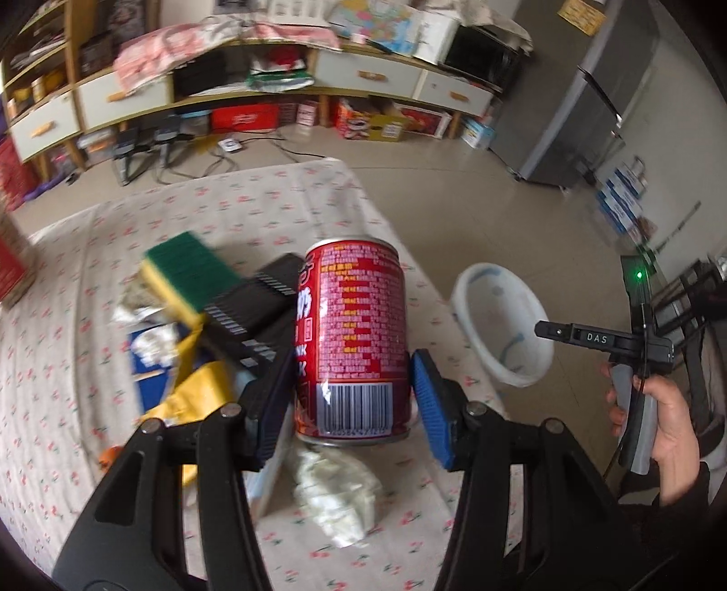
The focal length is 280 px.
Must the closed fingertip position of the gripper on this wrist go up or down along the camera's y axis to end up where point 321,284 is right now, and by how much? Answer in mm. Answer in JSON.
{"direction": "up", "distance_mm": 35}

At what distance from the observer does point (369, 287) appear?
10.9 cm

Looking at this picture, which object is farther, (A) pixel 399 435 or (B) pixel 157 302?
(B) pixel 157 302

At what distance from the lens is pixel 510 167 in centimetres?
133.9

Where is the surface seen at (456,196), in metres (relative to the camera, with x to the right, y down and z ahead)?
(0.417, -0.354, 1.017)

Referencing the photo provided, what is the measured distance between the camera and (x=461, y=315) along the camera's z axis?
0.997 feet

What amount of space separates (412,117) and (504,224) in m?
0.685

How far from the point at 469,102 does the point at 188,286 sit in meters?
1.496

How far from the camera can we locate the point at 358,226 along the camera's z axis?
1.105ft

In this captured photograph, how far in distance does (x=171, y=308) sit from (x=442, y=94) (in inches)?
54.35

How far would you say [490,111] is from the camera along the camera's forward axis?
4.017 ft

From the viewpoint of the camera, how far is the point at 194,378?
0.163m

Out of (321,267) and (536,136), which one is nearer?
(321,267)

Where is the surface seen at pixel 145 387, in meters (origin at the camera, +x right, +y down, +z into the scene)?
(-0.164, 0.080, 0.167)

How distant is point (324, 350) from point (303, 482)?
0.119m

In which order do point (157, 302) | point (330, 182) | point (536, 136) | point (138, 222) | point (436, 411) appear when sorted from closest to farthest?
point (436, 411)
point (157, 302)
point (138, 222)
point (330, 182)
point (536, 136)

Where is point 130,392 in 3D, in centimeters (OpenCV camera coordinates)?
(-19.3, 9.3, 17.4)

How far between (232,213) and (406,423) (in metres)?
0.292

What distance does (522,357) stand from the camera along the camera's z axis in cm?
37.4

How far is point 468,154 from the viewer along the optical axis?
1.314 m

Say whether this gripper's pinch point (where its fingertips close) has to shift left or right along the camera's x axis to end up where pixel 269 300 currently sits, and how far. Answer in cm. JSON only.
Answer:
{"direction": "left", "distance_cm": 5.9}

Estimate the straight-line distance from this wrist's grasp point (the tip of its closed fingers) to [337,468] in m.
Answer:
0.083

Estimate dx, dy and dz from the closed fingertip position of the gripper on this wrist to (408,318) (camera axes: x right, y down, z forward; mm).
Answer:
(58, -1, 151)

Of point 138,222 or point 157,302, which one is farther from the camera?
point 138,222

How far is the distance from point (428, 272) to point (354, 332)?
2.248ft

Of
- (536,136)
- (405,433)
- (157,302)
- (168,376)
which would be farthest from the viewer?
(536,136)

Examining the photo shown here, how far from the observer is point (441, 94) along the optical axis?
1045 millimetres
